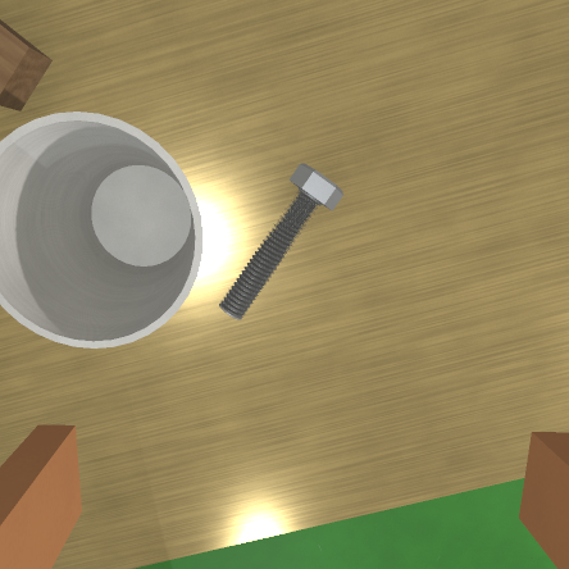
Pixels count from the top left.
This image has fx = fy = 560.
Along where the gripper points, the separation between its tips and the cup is 19.6 cm.
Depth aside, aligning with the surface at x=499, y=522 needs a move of 15.0 cm to the right and 15.8 cm down.
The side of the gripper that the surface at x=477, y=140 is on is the right.
